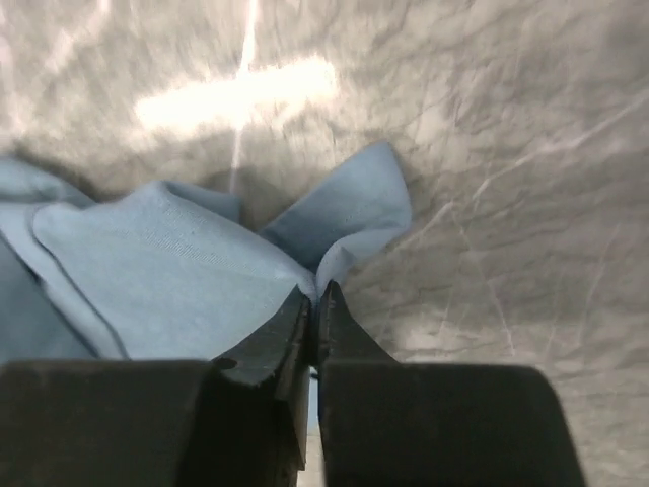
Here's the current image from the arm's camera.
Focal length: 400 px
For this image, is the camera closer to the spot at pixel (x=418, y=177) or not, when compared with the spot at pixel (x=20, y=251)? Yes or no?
yes
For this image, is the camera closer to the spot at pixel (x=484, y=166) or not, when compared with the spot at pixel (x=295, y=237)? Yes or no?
yes
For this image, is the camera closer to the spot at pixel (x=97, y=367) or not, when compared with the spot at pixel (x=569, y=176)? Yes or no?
yes
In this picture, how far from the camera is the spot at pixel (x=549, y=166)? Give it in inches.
about 5.2 inches
